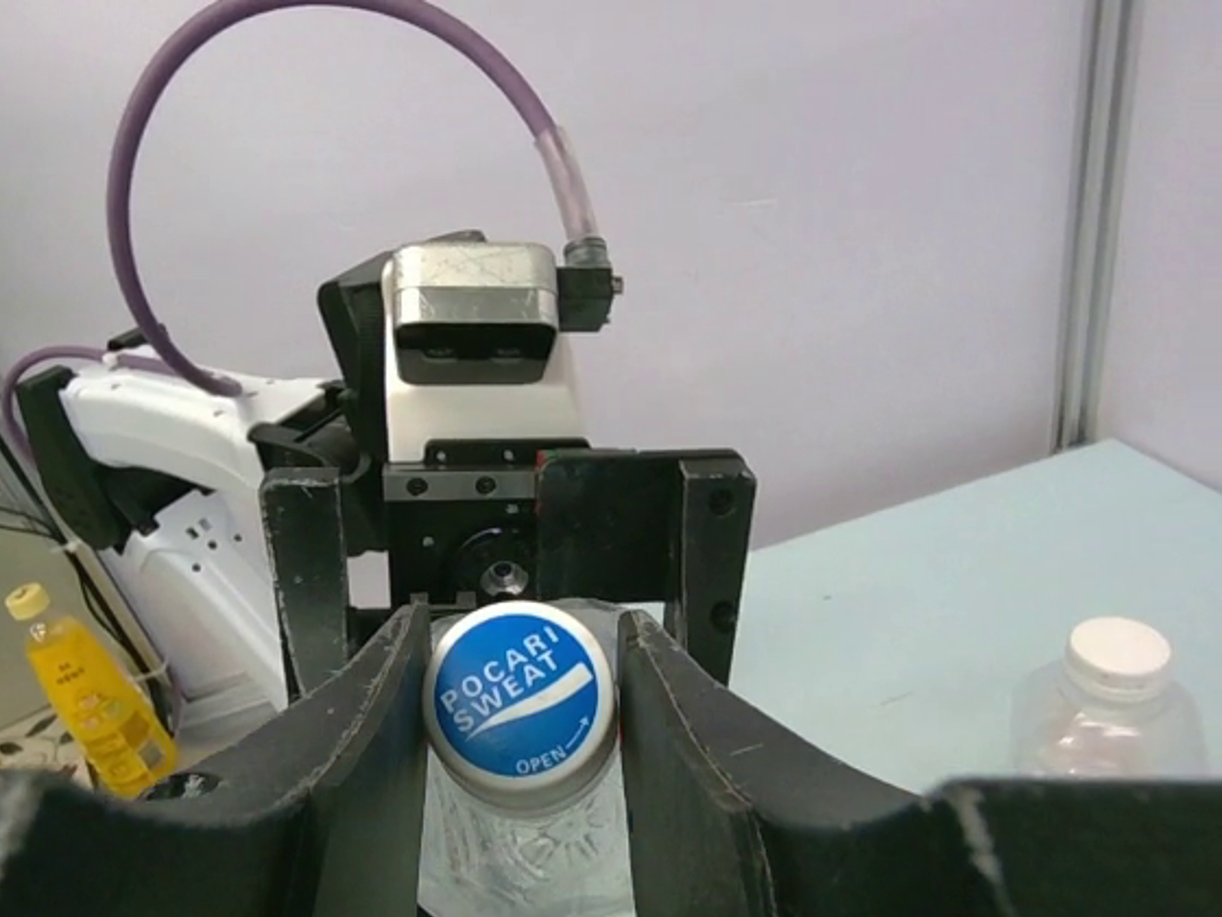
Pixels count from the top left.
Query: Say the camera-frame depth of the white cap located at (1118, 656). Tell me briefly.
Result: The white cap located at (1118, 656) sits 372mm from the camera.
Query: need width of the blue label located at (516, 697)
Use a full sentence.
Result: The estimated width of the blue label located at (516, 697) is 24mm.
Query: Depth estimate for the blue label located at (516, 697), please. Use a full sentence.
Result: Relative to the camera, the blue label located at (516, 697) sits at a depth of 126mm.
